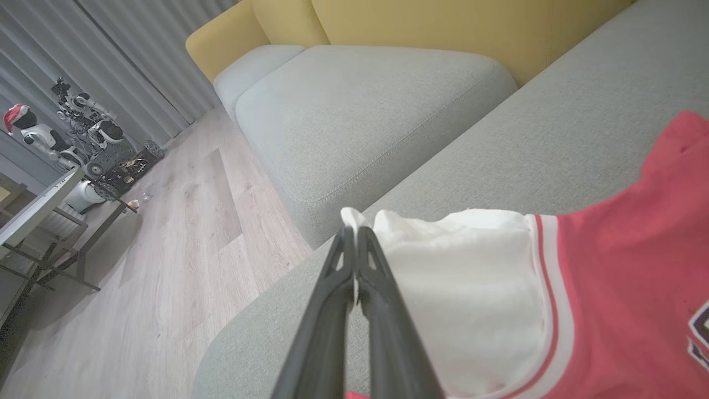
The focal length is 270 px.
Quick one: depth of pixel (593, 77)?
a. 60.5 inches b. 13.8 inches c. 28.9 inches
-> b
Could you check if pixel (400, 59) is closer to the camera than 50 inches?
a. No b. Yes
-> b
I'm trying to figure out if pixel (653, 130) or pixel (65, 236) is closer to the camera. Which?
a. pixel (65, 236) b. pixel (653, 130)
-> b
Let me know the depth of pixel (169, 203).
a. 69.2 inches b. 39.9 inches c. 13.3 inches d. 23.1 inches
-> a
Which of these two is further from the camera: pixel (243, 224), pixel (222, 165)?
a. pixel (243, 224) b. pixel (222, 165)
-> b
